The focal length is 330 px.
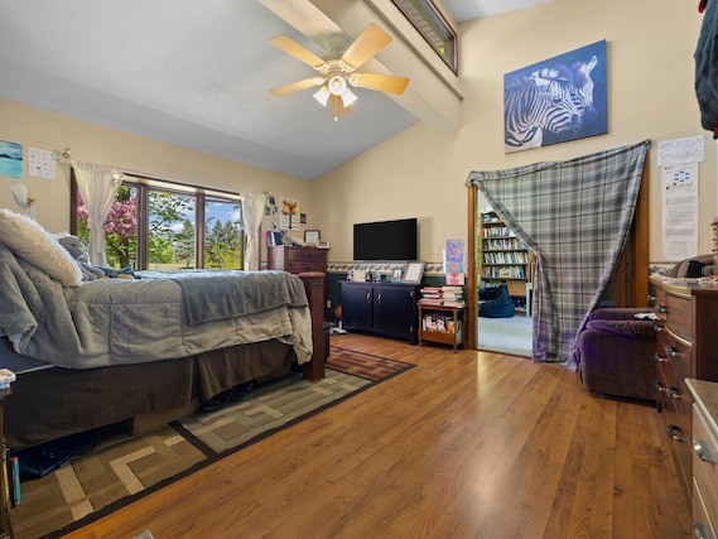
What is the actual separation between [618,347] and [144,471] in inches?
120

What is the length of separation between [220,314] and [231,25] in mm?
2267

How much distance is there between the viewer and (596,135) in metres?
3.26

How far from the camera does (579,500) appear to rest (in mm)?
1416

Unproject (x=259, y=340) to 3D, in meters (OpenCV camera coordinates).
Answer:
(-0.70, 0.49, 2.25)

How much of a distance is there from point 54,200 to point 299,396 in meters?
3.03

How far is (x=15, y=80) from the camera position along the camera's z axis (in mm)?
2545

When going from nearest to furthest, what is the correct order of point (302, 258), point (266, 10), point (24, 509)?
1. point (24, 509)
2. point (266, 10)
3. point (302, 258)

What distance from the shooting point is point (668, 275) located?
2618 mm

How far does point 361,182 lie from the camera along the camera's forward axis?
16.5 ft

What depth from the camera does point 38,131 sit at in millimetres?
2879

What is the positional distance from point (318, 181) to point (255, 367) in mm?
3926

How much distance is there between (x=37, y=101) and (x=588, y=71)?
5098mm

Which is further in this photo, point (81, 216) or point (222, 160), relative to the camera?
point (222, 160)

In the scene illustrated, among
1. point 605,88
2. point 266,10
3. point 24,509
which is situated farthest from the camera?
point 605,88

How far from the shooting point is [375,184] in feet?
16.0

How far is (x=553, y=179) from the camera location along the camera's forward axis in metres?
3.43

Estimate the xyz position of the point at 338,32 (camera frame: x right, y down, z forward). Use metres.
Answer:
(-0.16, -1.73, 2.39)

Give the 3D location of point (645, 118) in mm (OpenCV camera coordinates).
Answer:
(2521, -1339, 3044)

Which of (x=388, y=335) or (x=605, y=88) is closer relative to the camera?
(x=605, y=88)

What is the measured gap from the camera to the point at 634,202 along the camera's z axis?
3045 millimetres

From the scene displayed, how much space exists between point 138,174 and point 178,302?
255cm

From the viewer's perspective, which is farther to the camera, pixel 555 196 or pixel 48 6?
pixel 555 196
